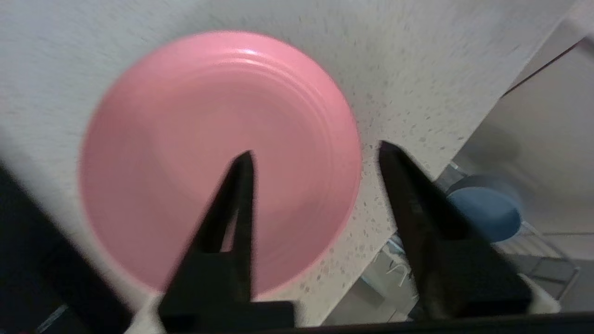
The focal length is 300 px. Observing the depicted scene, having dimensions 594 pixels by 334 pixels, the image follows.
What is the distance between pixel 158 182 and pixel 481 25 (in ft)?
0.978

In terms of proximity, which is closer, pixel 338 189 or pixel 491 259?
pixel 491 259

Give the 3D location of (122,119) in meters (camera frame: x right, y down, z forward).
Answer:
(-0.131, -0.039, 0.225)

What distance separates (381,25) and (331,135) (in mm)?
114

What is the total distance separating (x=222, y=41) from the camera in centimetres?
23.2

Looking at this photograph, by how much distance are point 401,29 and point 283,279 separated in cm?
22.6

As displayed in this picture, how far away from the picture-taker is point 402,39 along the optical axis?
0.257 metres

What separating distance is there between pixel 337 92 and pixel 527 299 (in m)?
0.181

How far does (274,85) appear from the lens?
0.237 metres

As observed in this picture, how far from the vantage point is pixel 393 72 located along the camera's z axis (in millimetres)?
251

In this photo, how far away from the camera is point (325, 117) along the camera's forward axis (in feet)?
0.756

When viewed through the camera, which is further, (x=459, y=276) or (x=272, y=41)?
(x=272, y=41)

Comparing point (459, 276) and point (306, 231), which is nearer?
point (459, 276)

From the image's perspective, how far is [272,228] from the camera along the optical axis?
0.221m

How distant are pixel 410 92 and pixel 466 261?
19.8 centimetres

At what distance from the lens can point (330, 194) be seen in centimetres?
22.0

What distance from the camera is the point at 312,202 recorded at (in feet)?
0.729

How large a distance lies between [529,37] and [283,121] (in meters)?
0.226

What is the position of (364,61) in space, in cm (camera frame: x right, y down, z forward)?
(5.6, -9.2, 25.3)

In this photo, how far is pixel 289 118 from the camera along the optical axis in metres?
0.237

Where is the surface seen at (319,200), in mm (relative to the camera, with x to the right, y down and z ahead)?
(16, 21, 221)
